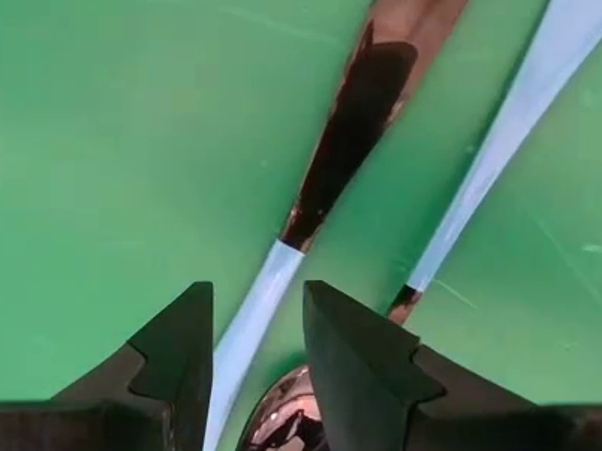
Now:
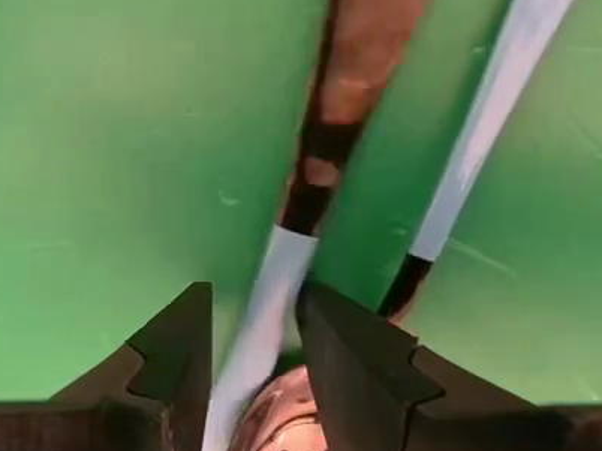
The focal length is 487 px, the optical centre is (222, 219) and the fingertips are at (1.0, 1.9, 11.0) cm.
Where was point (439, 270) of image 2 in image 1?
[425, 299]
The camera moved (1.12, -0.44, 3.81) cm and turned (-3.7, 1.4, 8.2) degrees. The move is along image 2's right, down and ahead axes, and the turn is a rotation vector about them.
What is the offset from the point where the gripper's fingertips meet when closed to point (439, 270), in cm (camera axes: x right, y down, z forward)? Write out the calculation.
Same point in image 1: (425, 299)
Lens distortion: small
Corrected for the turn = (425, 299) rotated by (3.7, -1.4, -8.2) degrees = (417, 238)
Shift in y = 238 - 270 = -32 px
Pixels from centre = 238 - 219 = 19 px
Depth = (focal length × move down - pixels from centre × move ahead) / shift = (487 × (-0.44) - 19 × 3.81) / (-32) = (-214.28 - 72.39) / (-32) = -286.67 / (-32) = 9.0 cm
Right of the camera = (x - centre x) × depth / focal length = (439 - 222) × 9.0 / 487 = 4.0 cm
Down from the camera = (y - centre y) × depth / focal length = (270 - 219) × 9.0 / 487 = 0.9 cm
Offset = (right, down, depth) - fingertips = (4.0, 0.9, 9.0) - (1.0, 1.9, 11.0) = (3.0, -1.0, -2.0) cm
Is that point where the fingertips would close? maybe
